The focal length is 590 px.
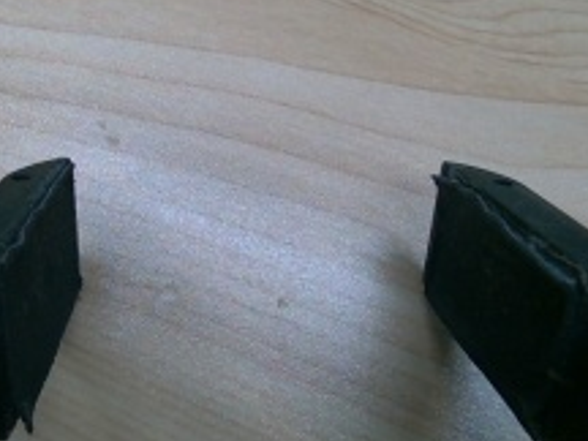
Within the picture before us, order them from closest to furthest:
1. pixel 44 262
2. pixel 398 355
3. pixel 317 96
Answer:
1. pixel 44 262
2. pixel 398 355
3. pixel 317 96

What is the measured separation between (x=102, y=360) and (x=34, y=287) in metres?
0.028

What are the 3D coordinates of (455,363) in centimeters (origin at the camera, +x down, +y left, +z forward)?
(2.3, -2.6, 10.4)

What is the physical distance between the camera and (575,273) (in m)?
0.069

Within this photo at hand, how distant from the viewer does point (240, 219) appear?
0.360ft

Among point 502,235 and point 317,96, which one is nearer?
point 502,235

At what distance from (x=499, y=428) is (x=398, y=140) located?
0.179ft

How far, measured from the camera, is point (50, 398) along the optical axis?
3.59 inches

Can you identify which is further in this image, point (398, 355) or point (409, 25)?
point (409, 25)

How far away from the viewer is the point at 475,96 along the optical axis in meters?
0.130

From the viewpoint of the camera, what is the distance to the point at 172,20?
0.422 ft

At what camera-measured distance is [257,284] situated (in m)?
0.105

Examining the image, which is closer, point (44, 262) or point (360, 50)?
point (44, 262)

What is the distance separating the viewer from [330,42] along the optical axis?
0.431ft

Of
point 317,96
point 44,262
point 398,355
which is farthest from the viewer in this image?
point 317,96

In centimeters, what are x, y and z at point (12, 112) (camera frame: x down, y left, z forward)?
(-2.2, 5.7, 11.3)

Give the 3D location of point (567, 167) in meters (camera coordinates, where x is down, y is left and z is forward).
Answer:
(-0.011, -0.053, 0.125)

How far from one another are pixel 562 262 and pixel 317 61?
0.242 feet

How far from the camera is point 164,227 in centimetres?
10.7

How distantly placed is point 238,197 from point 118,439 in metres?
0.047

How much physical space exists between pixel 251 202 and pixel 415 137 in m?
0.037

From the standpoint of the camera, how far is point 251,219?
110 millimetres
